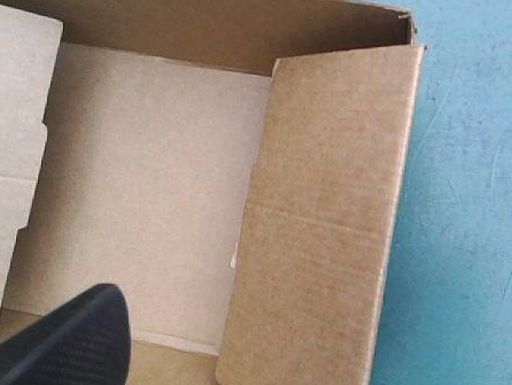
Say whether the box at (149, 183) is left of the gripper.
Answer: Yes.
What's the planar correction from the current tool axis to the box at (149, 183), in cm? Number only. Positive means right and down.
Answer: -11.7, 5.6
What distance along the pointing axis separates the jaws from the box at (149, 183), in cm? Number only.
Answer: 23.0
